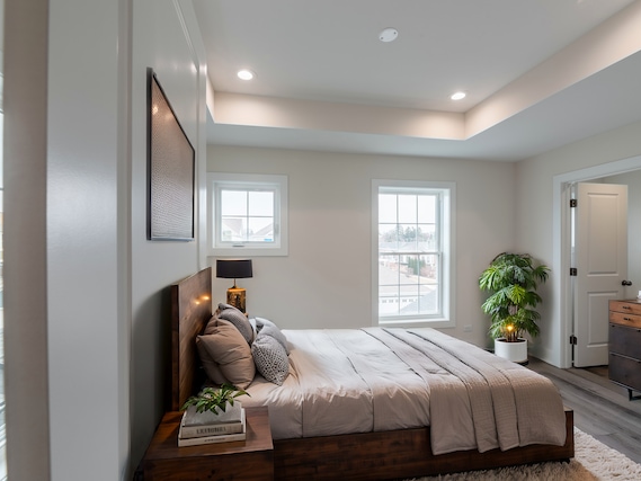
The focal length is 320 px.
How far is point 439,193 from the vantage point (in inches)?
175

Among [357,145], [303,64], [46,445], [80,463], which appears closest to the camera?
[46,445]

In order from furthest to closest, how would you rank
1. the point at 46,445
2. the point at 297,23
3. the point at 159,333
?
1. the point at 297,23
2. the point at 159,333
3. the point at 46,445

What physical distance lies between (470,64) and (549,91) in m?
0.62

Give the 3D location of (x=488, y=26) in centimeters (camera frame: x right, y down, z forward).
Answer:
(109, -140, 216)

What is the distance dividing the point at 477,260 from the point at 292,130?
118 inches

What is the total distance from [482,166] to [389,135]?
181 cm

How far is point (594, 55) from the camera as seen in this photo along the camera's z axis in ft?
7.23

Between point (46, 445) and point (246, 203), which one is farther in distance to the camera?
point (246, 203)

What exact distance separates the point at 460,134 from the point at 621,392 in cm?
291

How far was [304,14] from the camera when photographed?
2.04 metres

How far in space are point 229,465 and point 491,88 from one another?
3.46m

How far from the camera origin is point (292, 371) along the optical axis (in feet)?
6.64

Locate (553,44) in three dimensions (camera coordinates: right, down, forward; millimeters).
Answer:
(1659, -1399, 2365)

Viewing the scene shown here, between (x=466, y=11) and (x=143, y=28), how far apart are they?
189 cm

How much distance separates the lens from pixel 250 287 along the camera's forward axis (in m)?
3.76

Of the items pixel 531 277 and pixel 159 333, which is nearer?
pixel 159 333

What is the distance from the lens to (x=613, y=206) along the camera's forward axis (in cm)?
388

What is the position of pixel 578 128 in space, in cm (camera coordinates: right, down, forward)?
(252, -109, 325)

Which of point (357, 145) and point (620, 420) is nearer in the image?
point (620, 420)

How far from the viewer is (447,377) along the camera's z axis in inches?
77.7

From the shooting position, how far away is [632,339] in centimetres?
292

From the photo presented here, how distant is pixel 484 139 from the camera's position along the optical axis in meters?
3.52
